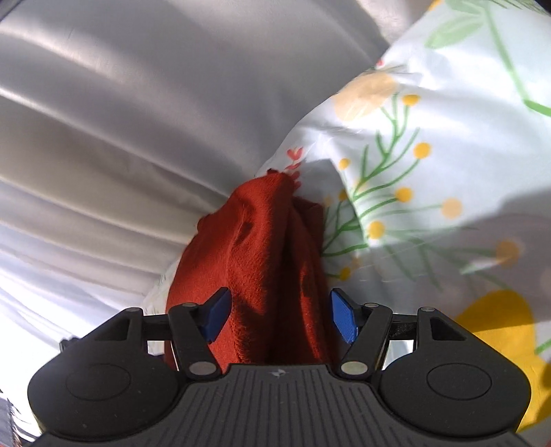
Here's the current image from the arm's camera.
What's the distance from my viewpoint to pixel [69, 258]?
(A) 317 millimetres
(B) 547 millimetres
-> B
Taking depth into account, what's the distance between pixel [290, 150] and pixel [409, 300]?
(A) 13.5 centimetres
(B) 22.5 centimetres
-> B
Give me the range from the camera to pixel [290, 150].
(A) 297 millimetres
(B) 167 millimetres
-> A
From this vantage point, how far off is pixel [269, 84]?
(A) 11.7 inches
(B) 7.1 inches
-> A
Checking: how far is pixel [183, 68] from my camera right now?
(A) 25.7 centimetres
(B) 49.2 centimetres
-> A
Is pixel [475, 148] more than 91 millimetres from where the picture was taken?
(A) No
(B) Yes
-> B
